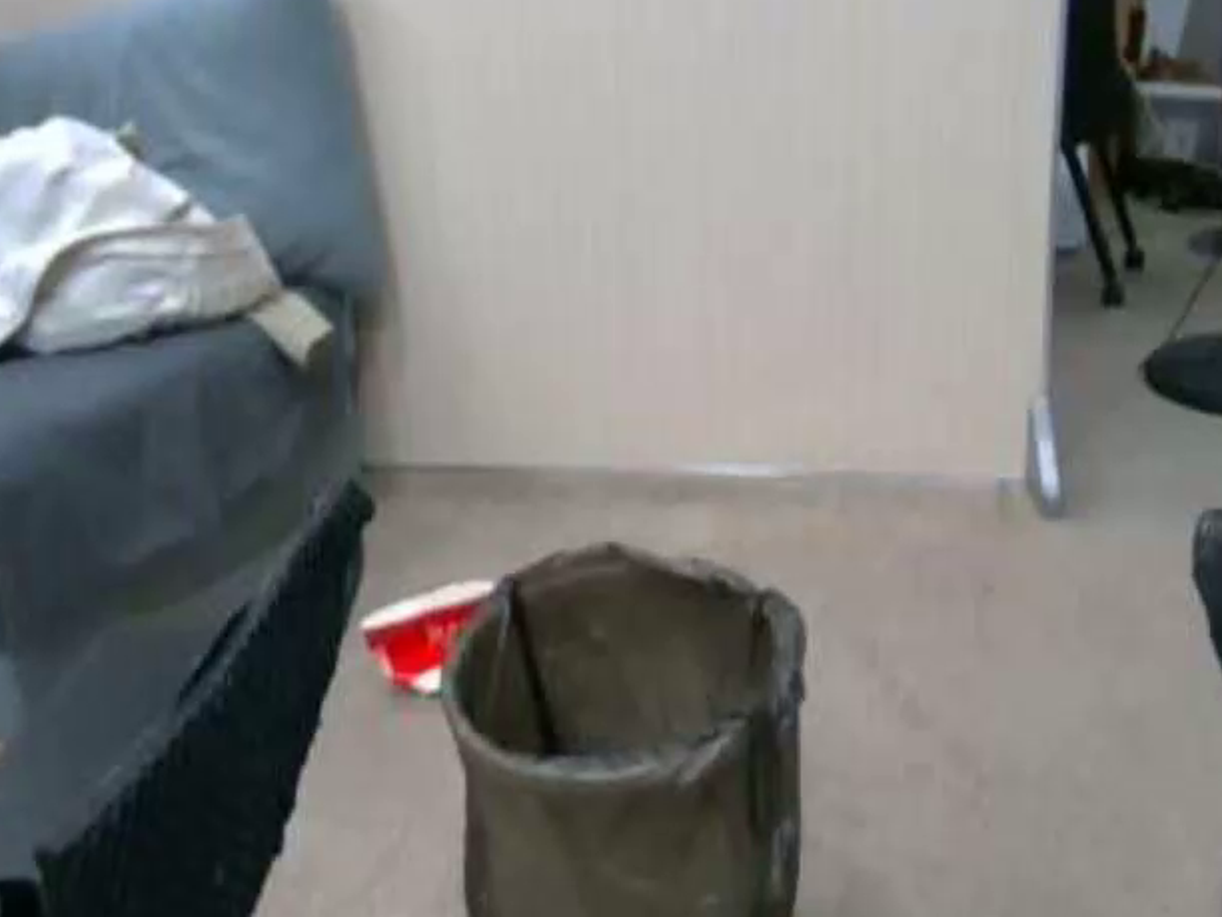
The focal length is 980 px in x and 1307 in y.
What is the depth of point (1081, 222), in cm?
296.0
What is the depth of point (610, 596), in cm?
78.8
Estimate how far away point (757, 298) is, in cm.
162.8
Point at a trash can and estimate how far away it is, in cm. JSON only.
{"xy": [625, 842], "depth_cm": 58.3}
